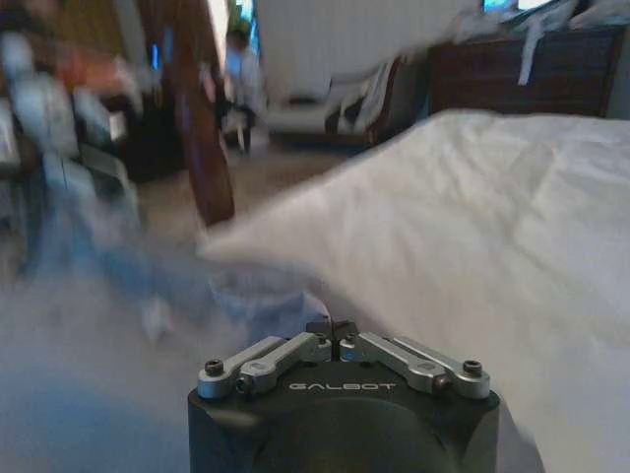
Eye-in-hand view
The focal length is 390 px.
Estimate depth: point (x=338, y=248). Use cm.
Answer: 67.0cm
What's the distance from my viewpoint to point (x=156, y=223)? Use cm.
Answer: 254.8cm
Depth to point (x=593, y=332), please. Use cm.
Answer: 43.7cm
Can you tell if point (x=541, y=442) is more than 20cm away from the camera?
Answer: yes
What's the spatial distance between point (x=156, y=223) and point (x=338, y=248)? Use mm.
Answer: 2165mm
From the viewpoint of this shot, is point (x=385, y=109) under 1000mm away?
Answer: no
